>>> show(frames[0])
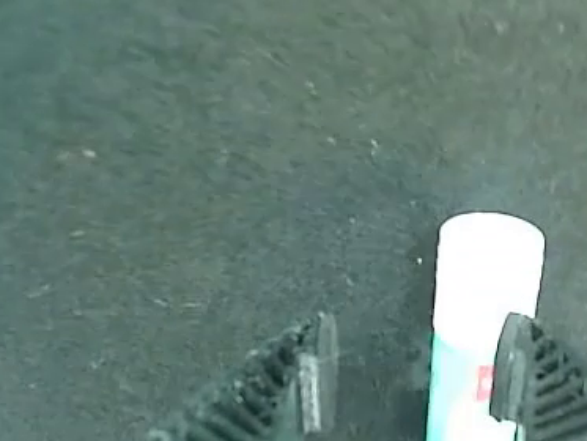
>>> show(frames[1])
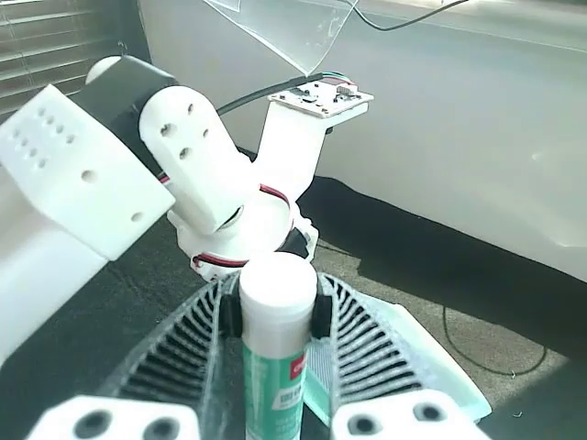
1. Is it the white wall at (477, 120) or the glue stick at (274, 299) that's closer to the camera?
glue stick
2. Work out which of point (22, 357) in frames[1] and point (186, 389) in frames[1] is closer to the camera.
point (186, 389) in frames[1]
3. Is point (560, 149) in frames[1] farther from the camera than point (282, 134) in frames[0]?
yes
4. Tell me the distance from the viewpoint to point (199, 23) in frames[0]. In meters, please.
0.150
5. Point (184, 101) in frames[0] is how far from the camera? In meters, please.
0.157
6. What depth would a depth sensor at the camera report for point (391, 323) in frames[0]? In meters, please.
0.172
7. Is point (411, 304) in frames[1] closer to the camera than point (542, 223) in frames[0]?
no
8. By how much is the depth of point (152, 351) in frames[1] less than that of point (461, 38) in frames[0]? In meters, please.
0.053
